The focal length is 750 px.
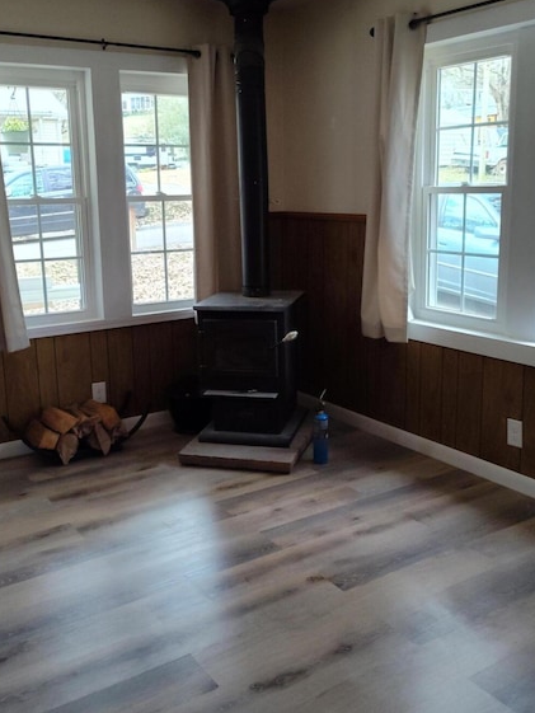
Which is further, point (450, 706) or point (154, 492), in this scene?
point (154, 492)

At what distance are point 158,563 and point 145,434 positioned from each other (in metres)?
1.64

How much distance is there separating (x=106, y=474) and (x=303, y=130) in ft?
7.95

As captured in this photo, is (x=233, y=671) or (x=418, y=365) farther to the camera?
(x=418, y=365)

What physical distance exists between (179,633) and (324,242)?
9.00ft

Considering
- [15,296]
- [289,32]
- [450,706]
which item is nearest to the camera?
[450,706]

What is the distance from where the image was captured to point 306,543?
3.16 metres

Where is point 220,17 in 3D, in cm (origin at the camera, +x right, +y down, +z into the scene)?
(-28, -205, 451)

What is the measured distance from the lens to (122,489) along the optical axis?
3.74 m

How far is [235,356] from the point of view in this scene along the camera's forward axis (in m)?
4.07

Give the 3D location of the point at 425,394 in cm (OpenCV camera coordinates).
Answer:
(85, 21, 411)

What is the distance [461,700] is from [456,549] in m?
0.93

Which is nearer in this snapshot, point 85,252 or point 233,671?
point 233,671

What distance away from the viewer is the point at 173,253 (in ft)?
15.3

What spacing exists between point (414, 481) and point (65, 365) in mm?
2064

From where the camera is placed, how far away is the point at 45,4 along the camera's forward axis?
395 centimetres

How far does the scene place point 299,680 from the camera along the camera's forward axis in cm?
229

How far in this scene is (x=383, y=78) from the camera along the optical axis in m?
3.86

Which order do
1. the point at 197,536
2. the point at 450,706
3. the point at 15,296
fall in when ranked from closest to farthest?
the point at 450,706 → the point at 197,536 → the point at 15,296

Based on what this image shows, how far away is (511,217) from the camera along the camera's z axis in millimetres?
3546

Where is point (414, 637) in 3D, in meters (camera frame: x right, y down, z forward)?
(0.48, 0.92, 2.50)

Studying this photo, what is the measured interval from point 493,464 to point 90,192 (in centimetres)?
265

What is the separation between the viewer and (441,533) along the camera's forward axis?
3.23 meters
